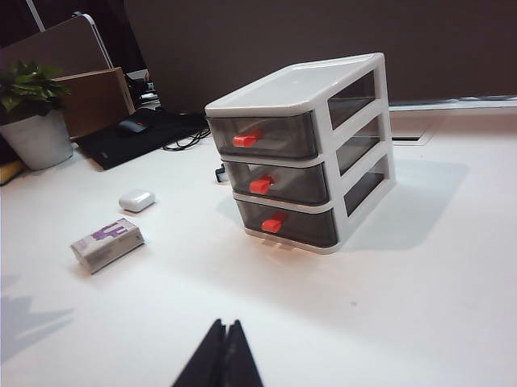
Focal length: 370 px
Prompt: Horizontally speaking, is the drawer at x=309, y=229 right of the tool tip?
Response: yes

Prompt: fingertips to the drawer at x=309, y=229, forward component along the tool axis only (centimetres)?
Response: 23.9 centimetres

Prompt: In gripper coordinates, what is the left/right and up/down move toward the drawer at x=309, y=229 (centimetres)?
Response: right: 5.2 centimetres, then down: 14.7 centimetres

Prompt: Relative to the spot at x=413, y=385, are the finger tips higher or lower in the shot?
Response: higher

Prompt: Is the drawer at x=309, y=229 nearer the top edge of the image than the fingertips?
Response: yes

